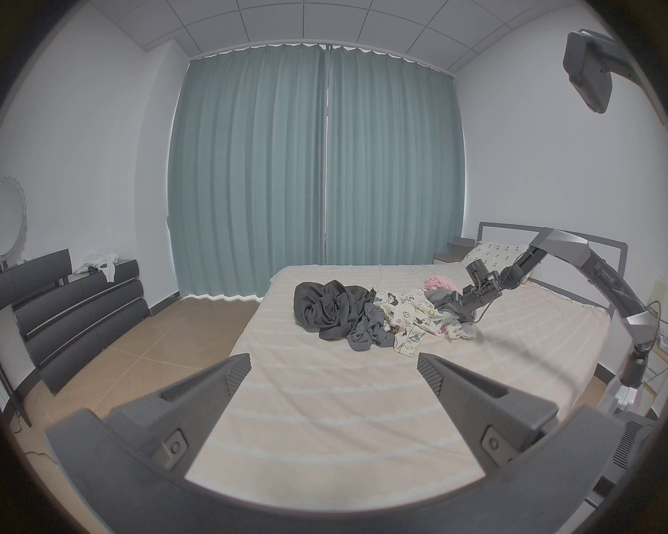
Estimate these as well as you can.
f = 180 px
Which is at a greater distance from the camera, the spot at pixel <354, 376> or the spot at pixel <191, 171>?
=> The spot at pixel <191, 171>.
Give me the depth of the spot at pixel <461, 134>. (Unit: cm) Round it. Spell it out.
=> One hundred sixty centimetres.
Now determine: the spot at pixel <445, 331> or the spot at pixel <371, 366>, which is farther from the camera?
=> The spot at pixel <445, 331>.
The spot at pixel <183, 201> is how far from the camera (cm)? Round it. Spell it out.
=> One hundred forty-seven centimetres.
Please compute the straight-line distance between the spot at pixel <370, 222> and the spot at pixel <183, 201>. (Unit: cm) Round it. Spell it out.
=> One hundred ninety-six centimetres.
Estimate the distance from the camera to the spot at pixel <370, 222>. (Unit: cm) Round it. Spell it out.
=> One hundred seventy-six centimetres.
